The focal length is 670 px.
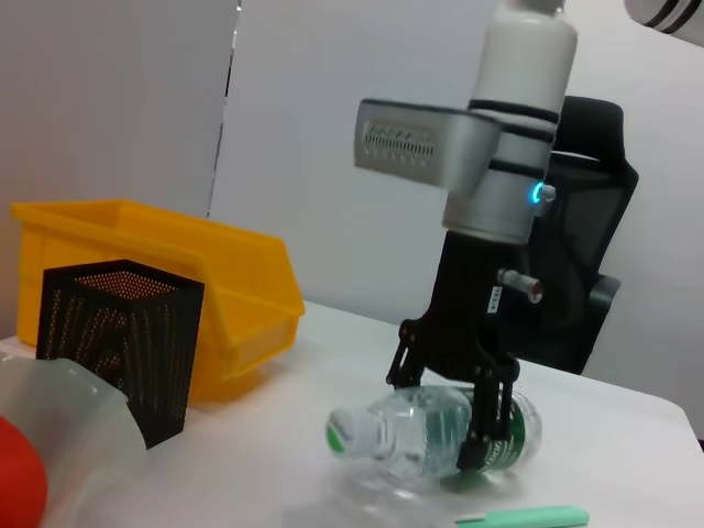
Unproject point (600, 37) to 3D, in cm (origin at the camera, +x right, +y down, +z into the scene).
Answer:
(84.0, -75.4, 222.6)

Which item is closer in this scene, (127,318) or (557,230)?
(127,318)

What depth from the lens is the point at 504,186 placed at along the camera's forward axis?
389 mm

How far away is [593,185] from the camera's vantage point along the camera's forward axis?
7.182 feet

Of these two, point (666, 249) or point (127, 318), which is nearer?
point (127, 318)

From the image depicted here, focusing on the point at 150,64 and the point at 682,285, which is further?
the point at 682,285

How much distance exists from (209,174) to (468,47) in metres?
0.370

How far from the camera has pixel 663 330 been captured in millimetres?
2375

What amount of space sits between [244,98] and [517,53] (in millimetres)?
568

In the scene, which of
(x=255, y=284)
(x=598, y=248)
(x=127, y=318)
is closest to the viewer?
(x=127, y=318)

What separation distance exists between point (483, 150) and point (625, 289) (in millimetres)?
2178

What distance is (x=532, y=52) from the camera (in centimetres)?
37.7

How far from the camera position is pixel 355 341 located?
2.490ft

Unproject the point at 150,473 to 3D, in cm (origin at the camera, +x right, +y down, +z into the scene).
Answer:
(-12.0, 12.8, 41.8)

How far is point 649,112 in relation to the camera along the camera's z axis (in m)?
2.233

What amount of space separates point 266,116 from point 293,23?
120 millimetres

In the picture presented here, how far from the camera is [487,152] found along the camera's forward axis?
37.4 cm

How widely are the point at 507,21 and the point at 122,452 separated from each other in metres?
0.310

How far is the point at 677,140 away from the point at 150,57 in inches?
79.12

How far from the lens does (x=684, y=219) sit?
2289 millimetres

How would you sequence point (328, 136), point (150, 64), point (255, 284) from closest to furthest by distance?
point (255, 284) → point (150, 64) → point (328, 136)

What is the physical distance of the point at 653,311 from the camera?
2.361m

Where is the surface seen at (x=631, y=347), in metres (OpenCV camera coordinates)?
(1.019, 0.286, 2.397)
